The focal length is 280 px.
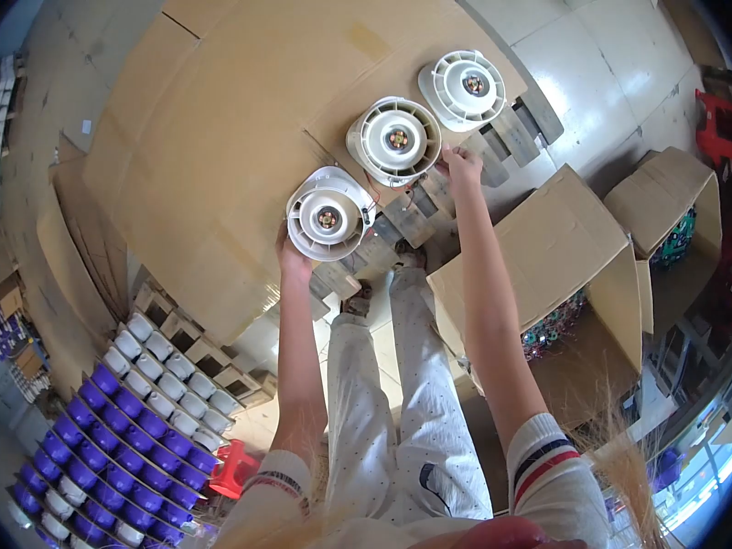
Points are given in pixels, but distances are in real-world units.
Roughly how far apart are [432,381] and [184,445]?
3.610 ft

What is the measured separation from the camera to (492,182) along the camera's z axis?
64.8 centimetres

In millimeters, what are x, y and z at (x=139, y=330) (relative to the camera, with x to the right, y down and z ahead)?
(-1034, 262, 960)

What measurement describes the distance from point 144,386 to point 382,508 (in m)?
1.151

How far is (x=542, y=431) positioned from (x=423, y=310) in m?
0.590

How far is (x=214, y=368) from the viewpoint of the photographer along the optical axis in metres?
1.266

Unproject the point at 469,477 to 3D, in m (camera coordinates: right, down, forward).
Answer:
(0.186, 0.354, 0.373)

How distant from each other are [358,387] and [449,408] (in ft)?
0.753

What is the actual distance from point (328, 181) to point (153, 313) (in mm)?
1296

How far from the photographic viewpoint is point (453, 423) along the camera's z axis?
450 mm

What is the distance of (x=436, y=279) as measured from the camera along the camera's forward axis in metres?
0.585

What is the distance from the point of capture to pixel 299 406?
33.8cm

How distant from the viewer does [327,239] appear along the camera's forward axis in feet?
1.483

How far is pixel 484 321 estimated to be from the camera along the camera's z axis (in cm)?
29.4

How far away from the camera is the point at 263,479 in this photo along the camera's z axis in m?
0.206

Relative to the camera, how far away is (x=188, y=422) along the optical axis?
971 millimetres

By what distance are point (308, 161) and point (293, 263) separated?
177mm

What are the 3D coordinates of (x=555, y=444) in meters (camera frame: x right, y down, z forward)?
(0.158, 0.138, 0.160)
